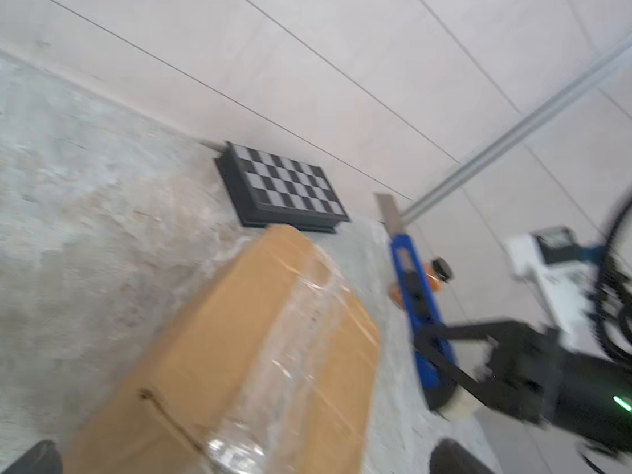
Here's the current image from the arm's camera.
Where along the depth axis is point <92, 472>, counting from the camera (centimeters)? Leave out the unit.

18.8

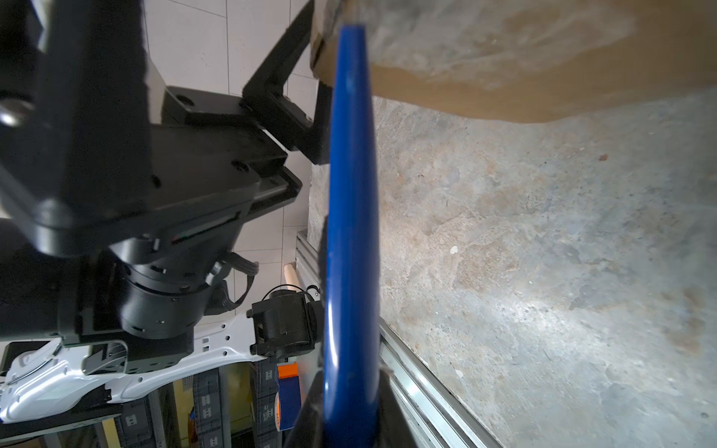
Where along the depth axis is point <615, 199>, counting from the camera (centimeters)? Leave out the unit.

14.2

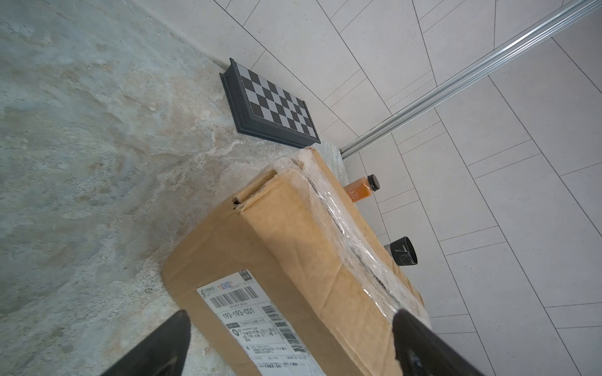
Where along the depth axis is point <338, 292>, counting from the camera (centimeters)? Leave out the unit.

14.4

